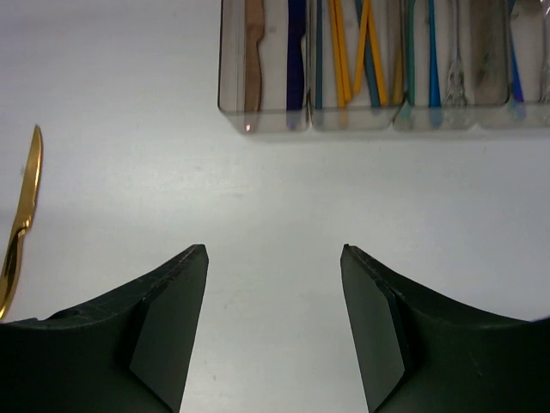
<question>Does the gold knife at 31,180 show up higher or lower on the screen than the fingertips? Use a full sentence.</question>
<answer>The gold knife at 31,180 is higher in the shot.</answer>
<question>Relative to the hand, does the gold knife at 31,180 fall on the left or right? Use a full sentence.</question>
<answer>For alignment with the gold knife at 31,180, the direction of travel is left.</answer>
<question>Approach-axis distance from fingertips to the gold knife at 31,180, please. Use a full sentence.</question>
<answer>In the pointing direction, the distance still to close between the jaws and the gold knife at 31,180 is 18 centimetres.</answer>
